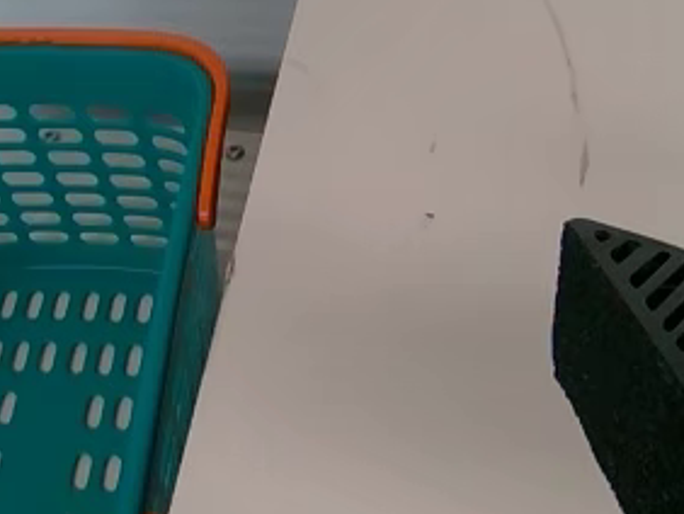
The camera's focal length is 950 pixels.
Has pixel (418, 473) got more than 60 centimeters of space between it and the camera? No
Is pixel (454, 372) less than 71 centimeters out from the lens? Yes
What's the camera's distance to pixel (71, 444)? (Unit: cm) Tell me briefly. The camera is separated from pixel (71, 444) by 50 centimeters.
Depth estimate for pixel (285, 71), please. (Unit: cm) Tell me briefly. In camera coordinates, pixel (285, 71) has a depth of 43 centimeters.
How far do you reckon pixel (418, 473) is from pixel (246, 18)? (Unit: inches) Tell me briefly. The distance separating pixel (418, 473) and pixel (246, 18) is roughly 16 inches.
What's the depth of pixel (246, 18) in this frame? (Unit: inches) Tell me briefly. In this image, the depth of pixel (246, 18) is roughly 25 inches.
